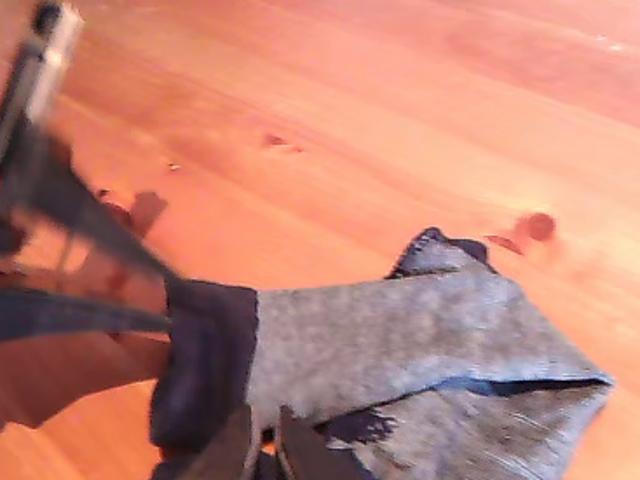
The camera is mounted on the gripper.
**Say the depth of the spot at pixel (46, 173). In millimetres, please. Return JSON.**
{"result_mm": 262}

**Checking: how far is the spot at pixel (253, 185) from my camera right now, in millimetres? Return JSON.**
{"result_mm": 399}

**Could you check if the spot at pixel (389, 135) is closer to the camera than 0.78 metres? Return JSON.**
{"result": true}

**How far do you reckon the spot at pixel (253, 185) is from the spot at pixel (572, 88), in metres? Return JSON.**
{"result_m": 0.164}

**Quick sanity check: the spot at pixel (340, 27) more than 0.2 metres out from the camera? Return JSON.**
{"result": true}

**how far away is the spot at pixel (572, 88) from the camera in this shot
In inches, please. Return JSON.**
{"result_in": 16.0}

